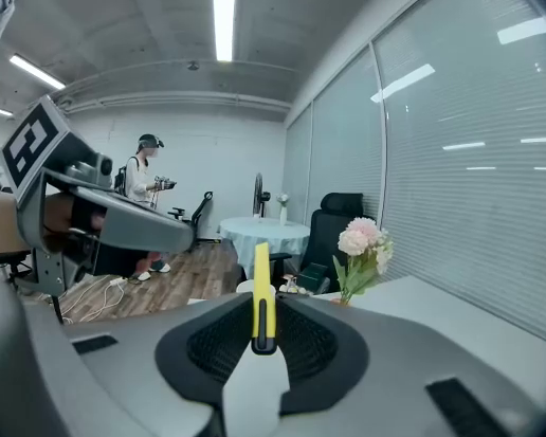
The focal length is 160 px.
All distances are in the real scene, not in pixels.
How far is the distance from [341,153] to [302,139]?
1062 mm

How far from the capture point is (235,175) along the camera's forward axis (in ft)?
9.98

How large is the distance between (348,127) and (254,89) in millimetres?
2615

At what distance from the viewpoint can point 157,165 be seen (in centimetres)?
272.3

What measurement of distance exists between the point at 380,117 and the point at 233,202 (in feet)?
8.97

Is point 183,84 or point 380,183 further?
point 183,84

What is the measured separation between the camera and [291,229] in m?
1.73

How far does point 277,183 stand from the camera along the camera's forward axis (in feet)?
10.41

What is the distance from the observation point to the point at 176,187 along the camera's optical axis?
2.87 m

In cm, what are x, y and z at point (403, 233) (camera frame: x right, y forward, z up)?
(73.6, 76.9, -8.7)

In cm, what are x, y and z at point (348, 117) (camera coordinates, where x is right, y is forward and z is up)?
(68.2, 120.6, 88.0)

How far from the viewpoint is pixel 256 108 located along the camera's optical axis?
9.622 ft

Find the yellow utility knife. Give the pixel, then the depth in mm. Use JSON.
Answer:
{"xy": [260, 301], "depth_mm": 112}

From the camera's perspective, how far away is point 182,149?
9.148ft

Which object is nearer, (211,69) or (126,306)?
(126,306)

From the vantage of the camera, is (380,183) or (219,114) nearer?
(380,183)

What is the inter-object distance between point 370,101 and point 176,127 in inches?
134.35

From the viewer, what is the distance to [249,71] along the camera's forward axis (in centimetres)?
228.2
